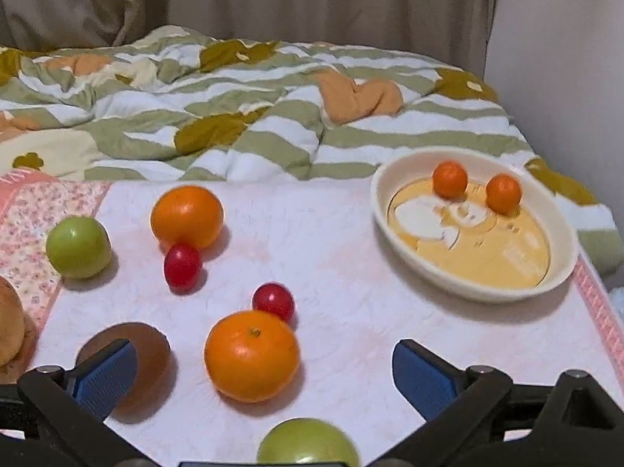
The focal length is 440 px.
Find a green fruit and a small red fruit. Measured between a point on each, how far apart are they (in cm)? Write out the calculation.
Green fruit: at (78, 249), depth: about 31.5 cm
Small red fruit: at (270, 299), depth: about 29.3 cm
Difference in the image plane: about 15.0 cm
Depth difference = 31.5 - 29.3 = 2.2 cm
Distance = sqrt(difference in the image plane^2 + depth difference^2) = sqrt(15.0^2 + 2.2^2) = 15.2 cm
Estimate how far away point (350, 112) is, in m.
0.911
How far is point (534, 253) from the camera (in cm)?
34.6
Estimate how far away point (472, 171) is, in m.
0.418
